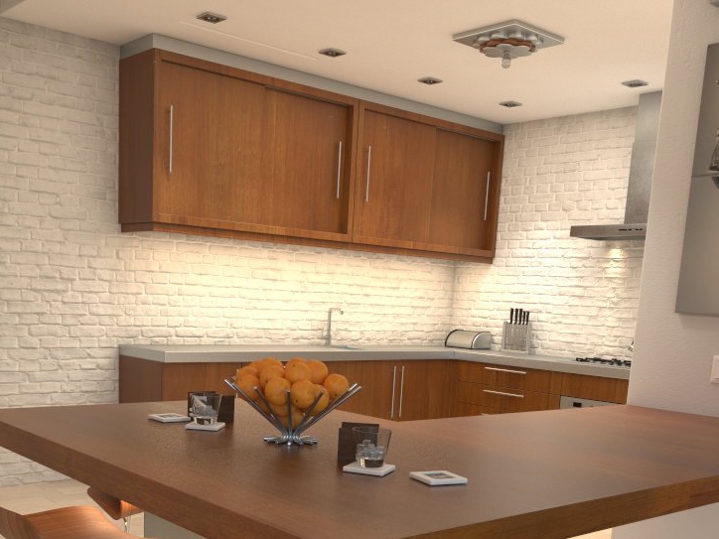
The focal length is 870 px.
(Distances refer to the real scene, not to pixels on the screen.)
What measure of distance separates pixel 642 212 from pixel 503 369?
4.91 feet

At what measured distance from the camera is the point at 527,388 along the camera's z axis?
6.68 m

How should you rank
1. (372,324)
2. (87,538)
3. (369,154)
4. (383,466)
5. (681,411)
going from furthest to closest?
(372,324)
(369,154)
(681,411)
(87,538)
(383,466)

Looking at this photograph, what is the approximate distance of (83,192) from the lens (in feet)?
18.8

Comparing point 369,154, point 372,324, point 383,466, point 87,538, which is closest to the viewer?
point 383,466

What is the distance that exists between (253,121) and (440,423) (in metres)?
3.75

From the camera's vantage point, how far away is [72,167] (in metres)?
5.69

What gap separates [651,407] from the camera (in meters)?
3.61

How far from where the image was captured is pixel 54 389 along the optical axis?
5.55 meters

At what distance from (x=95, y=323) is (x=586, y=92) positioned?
3.79m

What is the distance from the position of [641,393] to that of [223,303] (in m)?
3.55

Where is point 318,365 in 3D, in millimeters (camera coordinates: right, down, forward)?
(-108, 251, 2293)

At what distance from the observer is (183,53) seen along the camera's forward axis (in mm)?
5756

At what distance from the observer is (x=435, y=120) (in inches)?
285

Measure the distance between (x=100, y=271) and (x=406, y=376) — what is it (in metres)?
2.50

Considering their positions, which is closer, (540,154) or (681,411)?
(681,411)

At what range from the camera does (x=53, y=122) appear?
5.62 m

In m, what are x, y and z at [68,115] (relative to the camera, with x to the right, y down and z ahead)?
(-1.82, -0.94, 5.68)

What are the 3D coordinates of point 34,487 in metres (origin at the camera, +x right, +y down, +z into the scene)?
(-2.09, 1.37, 5.34)

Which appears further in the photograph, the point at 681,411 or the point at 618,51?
the point at 618,51

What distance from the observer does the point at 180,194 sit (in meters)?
5.73

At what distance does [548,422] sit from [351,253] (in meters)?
4.41

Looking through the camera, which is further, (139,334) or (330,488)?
(139,334)
